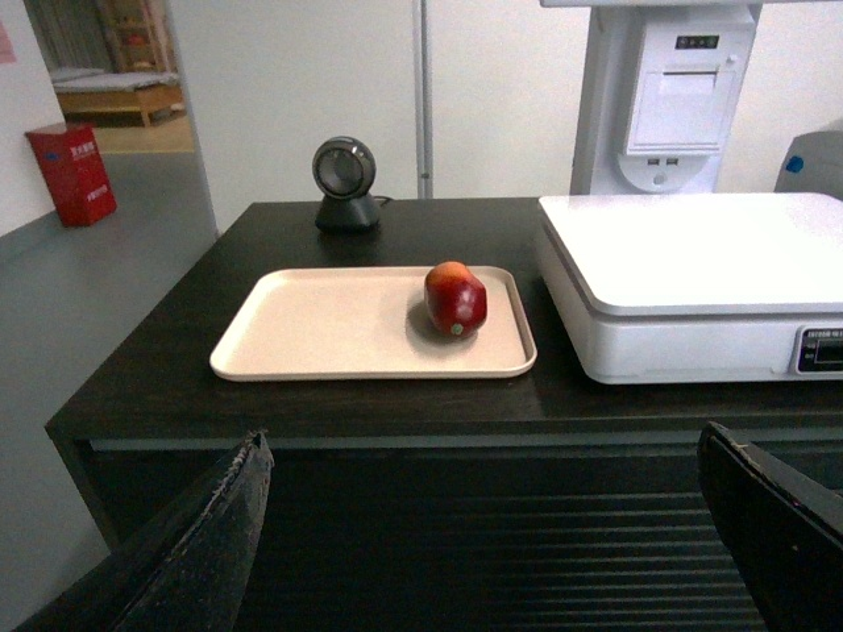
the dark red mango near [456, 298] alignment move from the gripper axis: Right: 0.012 metres / down: 0.160 metres.
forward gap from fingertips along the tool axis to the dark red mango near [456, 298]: 0.368 metres.
